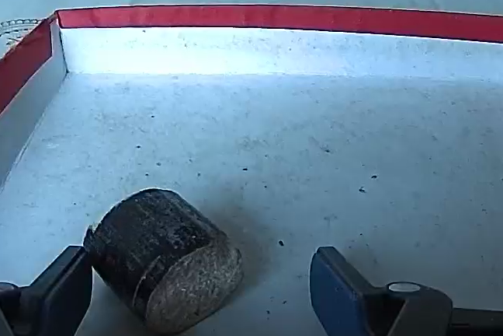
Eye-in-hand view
- If the image were flipped top to bottom before planning, on which side, left or right, would the red-rimmed tray at column 347, row 22 appear? Format: JSON
- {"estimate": "right"}
- Which way should the wrist camera pan, right or left, to push the dark cylindrical chunk out of the image soonest? Format: JSON
- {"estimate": "right"}
- Where should a text box go to avoid covering the dark cylindrical chunk, left or right? Format: JSON
- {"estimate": "right"}
- If this photo were printed across a two-page spread, which page would the red-rimmed tray at column 347, row 22 be on, right or left? Format: JSON
- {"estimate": "right"}
